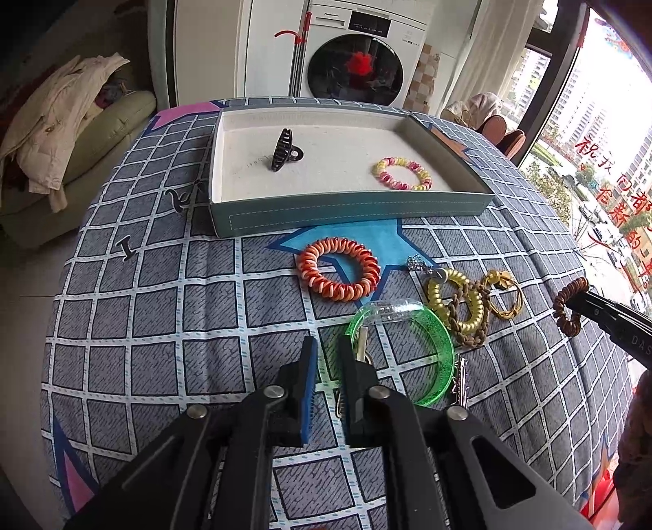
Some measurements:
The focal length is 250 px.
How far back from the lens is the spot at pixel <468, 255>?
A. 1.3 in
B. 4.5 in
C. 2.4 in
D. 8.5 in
D
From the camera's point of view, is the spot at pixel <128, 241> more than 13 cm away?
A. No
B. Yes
B
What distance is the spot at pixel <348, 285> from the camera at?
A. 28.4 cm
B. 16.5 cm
B
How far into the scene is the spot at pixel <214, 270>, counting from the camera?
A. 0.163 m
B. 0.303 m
A
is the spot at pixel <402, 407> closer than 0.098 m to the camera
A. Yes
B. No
A
